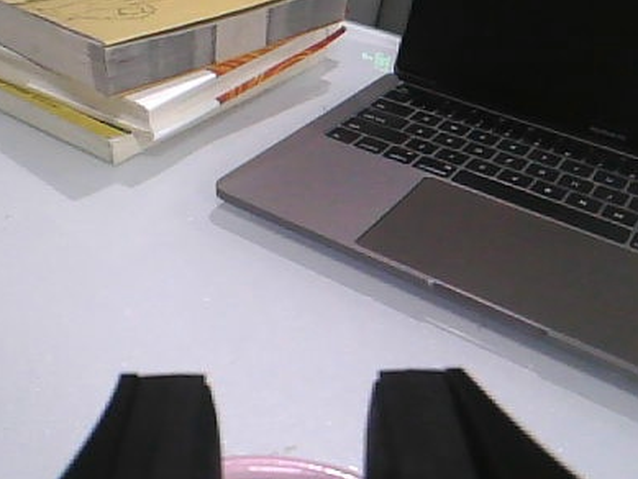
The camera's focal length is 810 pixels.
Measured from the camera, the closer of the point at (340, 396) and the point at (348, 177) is the point at (340, 396).
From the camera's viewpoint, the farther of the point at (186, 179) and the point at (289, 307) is the point at (186, 179).
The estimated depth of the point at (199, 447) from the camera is 93 mm.
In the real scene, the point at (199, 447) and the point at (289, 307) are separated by 265 mm, point to point.
